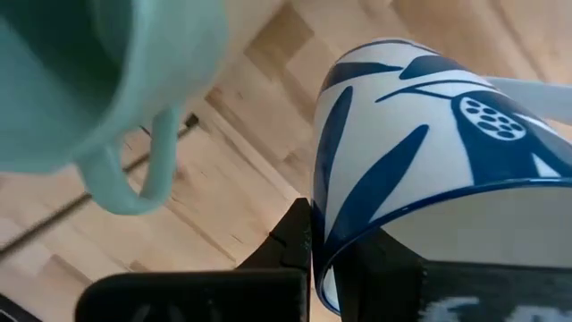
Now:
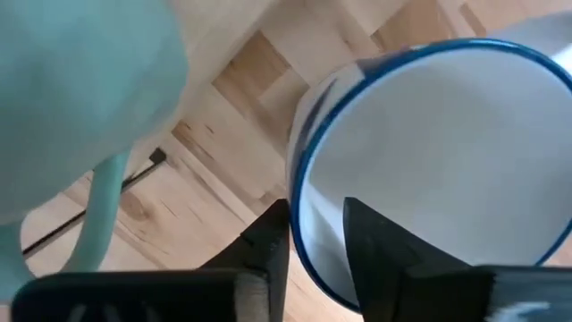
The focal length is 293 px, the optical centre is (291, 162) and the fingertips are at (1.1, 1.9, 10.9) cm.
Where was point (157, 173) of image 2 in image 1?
[190, 136]
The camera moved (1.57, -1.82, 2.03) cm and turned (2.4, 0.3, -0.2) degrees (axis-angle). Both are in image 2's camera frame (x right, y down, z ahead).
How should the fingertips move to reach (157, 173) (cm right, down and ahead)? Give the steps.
Match in image 1: (190, 136)
Lens distortion: small
Corrected for the turn = (190, 136) rotated by (-2.4, -0.3, 0.2) degrees = (189, 148)
Parallax in x = 189 - 157 = 32 px
Pixels from centre = 189 - 291 = -102 px
Depth = (focal length · move right - pixels from centre · move ahead) / parallax = (293 · 1.57 - (-102) · 2.03) / 32 = (460.01 - (-207.06)) / 32 = 667.07 / 32 = 20.8 cm
Right of the camera = (x - centre x) · depth / focal length = (157 - 291) · 20.8 / 293 = -9.5 cm
Down from the camera = (y - centre y) · depth / focal length = (173 - 162) · 20.8 / 293 = 0.8 cm
From the fingertips = (right, down, depth) - fingertips = (-9.5, 0.8, 20.8) - (1.1, 1.9, 10.9) = (-10.6, -1.1, 9.9) cm
Would the fingertips close on that exact spot? no
